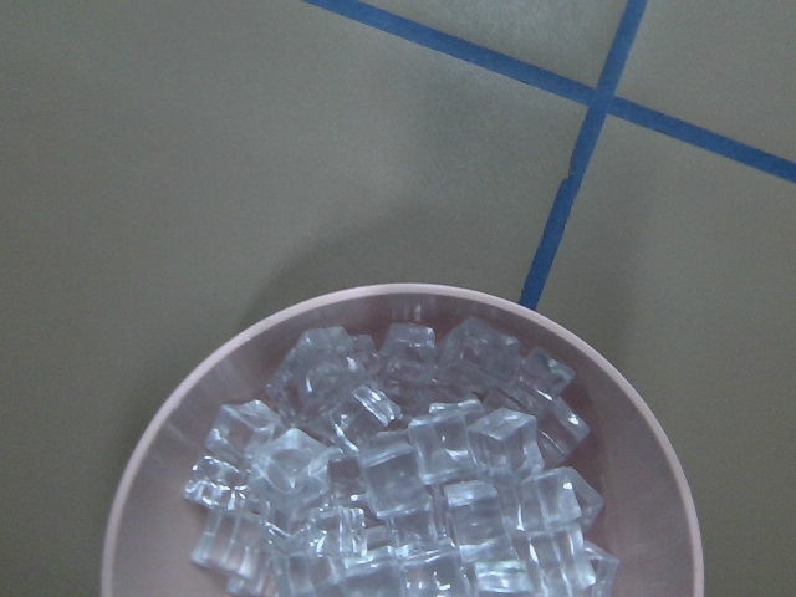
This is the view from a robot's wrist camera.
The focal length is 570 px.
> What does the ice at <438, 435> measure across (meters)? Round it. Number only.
0.02
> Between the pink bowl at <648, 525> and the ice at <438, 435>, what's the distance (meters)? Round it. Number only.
0.09
